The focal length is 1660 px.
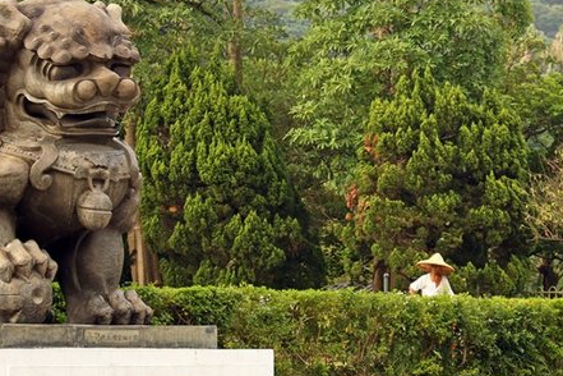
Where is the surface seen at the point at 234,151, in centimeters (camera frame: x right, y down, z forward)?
(-73, -57, 2571)

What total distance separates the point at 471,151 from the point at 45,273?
20478mm

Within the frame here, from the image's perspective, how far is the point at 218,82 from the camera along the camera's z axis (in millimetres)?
26578

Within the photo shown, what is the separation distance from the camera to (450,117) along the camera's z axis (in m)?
26.7

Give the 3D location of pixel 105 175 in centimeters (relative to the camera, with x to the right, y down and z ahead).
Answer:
(-67, -5, 628)

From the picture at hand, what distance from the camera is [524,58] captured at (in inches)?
1628

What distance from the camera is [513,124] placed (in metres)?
27.1

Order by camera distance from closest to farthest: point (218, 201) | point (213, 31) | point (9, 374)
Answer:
point (9, 374) → point (218, 201) → point (213, 31)

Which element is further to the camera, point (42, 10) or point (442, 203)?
point (442, 203)

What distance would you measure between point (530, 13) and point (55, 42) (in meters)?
25.9

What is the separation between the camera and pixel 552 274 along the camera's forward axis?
32820mm

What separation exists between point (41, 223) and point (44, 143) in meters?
0.31

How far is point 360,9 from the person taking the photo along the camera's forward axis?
28.1 m

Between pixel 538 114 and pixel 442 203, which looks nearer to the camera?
pixel 442 203

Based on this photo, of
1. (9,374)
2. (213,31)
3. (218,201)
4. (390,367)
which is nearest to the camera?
(9,374)

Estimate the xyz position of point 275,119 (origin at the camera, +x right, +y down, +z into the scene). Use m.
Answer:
(-0.12, -1.31, 31.85)

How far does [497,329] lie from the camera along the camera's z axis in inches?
513

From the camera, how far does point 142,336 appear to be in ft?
20.3

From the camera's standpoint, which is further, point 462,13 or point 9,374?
point 462,13

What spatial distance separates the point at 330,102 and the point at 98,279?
2188 centimetres

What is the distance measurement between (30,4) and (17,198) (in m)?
0.78

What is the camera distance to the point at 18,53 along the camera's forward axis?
6.35 meters

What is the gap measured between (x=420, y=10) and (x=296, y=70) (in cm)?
340
